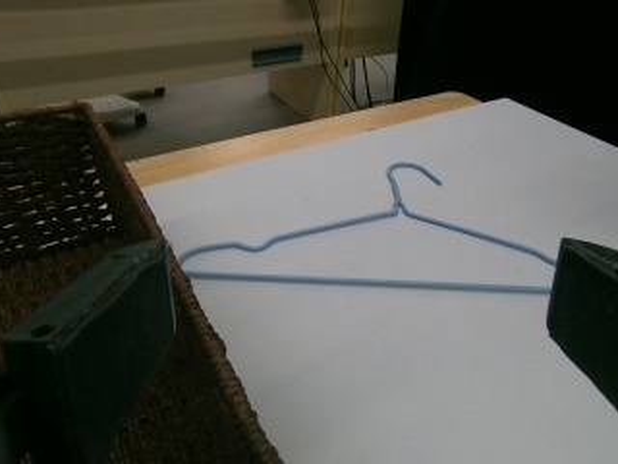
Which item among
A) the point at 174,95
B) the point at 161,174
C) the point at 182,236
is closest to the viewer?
the point at 182,236

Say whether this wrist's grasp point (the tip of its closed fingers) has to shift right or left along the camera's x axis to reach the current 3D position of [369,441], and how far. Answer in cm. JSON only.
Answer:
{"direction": "right", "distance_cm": 2.4}

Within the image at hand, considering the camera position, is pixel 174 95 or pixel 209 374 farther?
pixel 174 95

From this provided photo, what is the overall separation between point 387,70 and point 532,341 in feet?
6.289

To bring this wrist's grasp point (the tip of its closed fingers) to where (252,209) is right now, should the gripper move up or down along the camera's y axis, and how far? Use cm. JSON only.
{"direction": "up", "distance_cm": 2.9}

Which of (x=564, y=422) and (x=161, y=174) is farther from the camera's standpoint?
(x=161, y=174)

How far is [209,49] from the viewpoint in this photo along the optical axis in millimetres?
1374

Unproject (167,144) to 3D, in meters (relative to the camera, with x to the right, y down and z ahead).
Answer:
(-0.568, -0.352, 1.687)

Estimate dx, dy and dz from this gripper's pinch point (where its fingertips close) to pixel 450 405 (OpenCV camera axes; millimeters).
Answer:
(78, 102, 148)

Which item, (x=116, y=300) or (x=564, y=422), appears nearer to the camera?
(x=116, y=300)

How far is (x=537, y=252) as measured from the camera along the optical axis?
38.1 centimetres

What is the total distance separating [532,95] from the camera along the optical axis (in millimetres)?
998

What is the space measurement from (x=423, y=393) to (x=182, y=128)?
1731 millimetres

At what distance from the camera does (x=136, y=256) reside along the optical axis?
0.084m

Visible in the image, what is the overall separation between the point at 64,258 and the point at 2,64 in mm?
1109

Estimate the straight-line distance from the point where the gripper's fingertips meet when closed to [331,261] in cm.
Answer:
24.7

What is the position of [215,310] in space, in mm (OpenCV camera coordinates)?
(-69, 58, 312)

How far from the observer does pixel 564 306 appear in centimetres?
8.8

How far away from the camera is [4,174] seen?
301mm

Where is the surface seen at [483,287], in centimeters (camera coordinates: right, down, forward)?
(14.4, 4.5, 34.2)

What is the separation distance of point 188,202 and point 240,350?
186mm

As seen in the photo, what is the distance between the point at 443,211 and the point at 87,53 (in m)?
1.209

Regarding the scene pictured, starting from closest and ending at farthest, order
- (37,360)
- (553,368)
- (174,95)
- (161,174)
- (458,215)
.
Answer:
(37,360) < (553,368) < (458,215) < (161,174) < (174,95)

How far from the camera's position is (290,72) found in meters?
1.907

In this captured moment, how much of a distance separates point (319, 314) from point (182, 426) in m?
0.120

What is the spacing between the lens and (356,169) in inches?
19.03

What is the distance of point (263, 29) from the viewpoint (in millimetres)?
1419
